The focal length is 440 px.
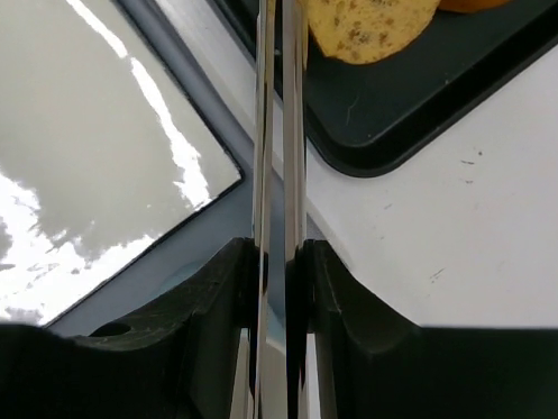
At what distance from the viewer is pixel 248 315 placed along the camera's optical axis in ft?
0.448

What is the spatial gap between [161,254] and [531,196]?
273 mm

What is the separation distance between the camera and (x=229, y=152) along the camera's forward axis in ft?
0.822

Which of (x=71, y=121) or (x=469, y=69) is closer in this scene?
(x=71, y=121)

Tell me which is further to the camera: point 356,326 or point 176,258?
point 176,258

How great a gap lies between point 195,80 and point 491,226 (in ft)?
0.782

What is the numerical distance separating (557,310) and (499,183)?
5.40 inches

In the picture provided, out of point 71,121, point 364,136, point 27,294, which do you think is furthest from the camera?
point 364,136

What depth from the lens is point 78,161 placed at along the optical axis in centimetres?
23.9

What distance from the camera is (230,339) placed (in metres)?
0.112

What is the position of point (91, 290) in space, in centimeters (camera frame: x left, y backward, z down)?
(10.8, -26.0, 4.7)

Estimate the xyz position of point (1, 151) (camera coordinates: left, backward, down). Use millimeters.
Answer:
(143, -231, -30)

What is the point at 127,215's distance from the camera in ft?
0.823

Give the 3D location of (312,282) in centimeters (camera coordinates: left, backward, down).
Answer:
(-0.9, -12.3, 2.0)

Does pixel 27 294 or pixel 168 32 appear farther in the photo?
pixel 27 294

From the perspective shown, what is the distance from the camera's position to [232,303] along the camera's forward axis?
0.378 ft

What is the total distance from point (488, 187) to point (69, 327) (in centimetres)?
29.7

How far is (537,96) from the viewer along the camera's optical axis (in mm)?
305

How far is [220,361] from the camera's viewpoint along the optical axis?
99 millimetres

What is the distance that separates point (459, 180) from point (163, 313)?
0.274 m

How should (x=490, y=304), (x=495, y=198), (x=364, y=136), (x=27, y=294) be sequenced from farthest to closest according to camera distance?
(x=490, y=304) → (x=495, y=198) → (x=364, y=136) → (x=27, y=294)

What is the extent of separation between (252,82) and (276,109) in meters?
0.038

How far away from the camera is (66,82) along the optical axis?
0.226m
